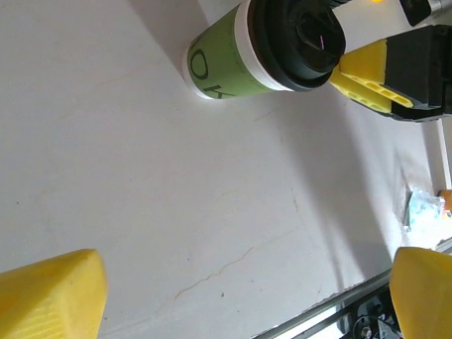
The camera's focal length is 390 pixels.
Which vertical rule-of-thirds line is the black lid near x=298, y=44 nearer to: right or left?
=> Right.
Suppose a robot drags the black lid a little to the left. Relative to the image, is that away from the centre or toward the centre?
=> Toward the centre.
